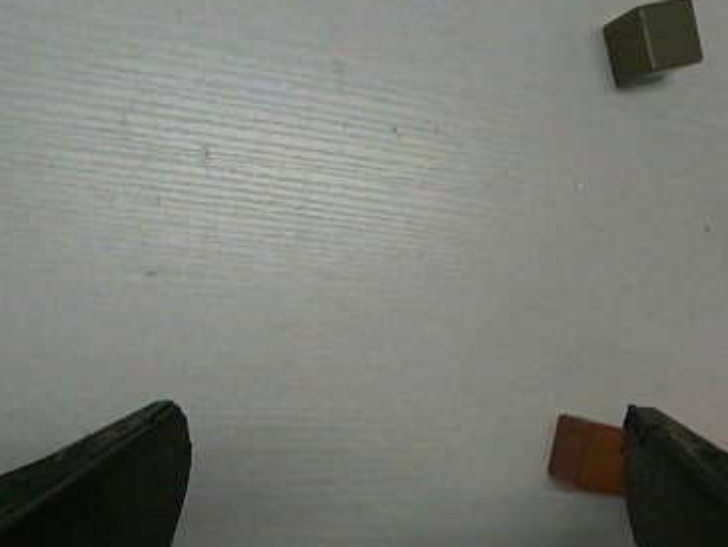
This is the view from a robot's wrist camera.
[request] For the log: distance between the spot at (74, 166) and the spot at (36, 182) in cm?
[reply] 1.5 cm
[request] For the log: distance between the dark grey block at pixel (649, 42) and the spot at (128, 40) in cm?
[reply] 21.5 cm
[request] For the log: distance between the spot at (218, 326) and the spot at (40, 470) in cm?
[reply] 21.4 cm
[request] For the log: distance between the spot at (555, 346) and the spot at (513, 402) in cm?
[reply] 3.3 cm
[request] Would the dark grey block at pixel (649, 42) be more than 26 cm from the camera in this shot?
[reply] yep
